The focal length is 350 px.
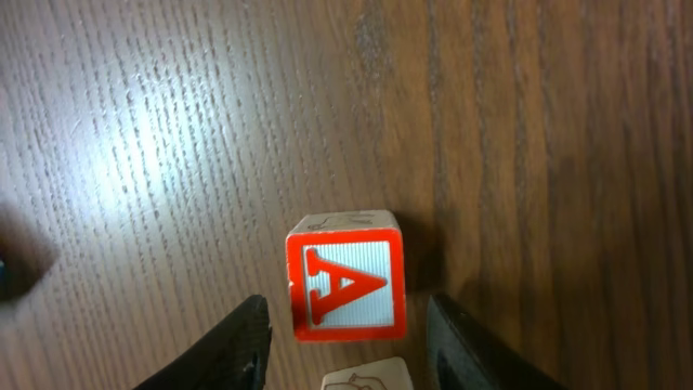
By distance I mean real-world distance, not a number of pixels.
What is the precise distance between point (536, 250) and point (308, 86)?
0.308 feet

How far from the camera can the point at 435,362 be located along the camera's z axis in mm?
84

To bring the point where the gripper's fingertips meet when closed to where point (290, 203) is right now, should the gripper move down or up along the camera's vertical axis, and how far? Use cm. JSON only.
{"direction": "up", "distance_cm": 3.1}

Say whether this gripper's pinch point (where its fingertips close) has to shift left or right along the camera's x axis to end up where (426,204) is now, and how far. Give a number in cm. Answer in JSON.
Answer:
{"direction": "right", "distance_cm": 2.8}

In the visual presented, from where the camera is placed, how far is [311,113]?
4.60 inches

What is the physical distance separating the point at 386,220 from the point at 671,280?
0.335 ft

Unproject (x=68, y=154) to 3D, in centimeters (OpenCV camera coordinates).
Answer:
(-9.7, -1.4, 12.3)

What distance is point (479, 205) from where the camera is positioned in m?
0.12

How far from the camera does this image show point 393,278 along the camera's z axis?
0.277 feet

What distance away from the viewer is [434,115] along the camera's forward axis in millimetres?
115

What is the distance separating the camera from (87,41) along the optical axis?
0.12 meters

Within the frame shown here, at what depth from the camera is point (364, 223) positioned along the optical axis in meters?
0.09

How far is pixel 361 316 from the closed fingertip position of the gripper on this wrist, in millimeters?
11

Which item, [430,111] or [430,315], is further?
[430,111]

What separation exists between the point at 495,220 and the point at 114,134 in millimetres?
134

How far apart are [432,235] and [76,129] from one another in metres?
0.13

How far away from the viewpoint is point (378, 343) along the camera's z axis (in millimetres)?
124

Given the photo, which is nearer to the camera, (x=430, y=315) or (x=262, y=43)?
(x=430, y=315)

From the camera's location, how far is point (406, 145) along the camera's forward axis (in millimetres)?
116

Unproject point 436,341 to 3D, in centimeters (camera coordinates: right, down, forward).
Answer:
(2.2, 3.5, 8.3)

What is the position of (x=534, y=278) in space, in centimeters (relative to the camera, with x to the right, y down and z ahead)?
(6.5, 2.9, 11.8)

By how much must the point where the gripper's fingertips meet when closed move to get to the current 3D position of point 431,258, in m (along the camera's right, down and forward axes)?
(0.030, -0.013, 0.025)

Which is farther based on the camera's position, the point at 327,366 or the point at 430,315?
the point at 327,366

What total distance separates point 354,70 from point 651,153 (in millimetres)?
99

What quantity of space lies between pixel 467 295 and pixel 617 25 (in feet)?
0.32
